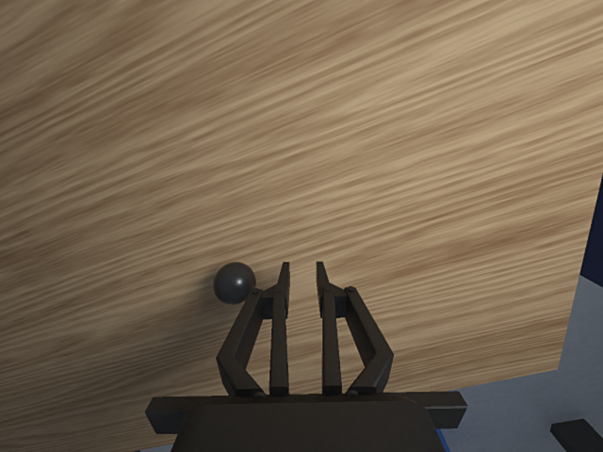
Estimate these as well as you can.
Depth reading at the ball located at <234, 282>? Roughly 0.19 m
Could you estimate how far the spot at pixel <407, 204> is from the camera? Roughly 0.20 m
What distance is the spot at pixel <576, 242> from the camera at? Roughly 0.21 m
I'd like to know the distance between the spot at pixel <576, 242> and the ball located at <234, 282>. Roughly 0.33 m
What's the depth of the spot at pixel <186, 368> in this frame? Roughly 0.30 m
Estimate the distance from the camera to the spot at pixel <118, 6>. Roughly 0.14 m
